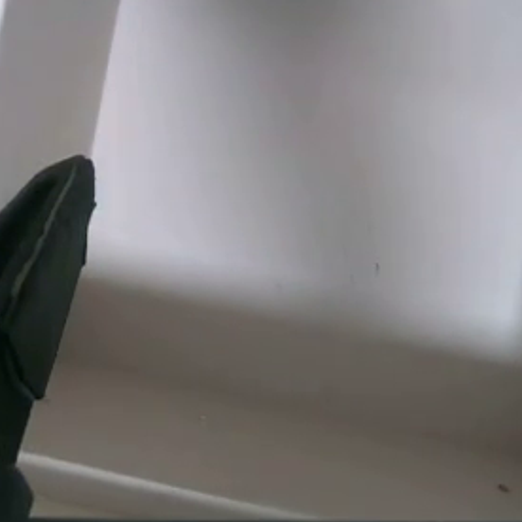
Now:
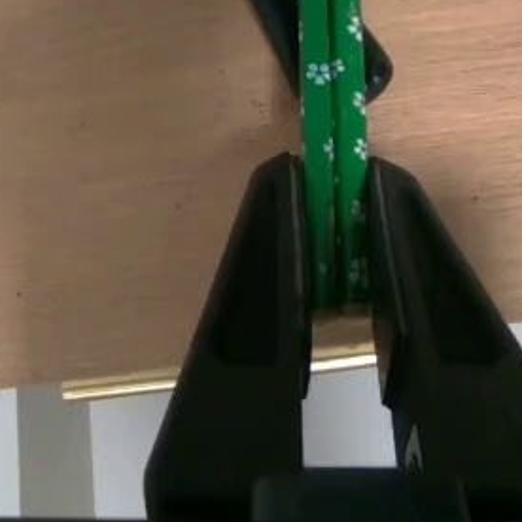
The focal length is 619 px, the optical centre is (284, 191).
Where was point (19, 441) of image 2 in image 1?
out of view
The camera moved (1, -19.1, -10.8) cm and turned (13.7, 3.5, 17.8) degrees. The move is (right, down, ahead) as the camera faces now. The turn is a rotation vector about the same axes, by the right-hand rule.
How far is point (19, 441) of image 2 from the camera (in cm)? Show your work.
Same point in image 1: out of view, so can't triangulate
Depth by eye ≈ 39.9 cm
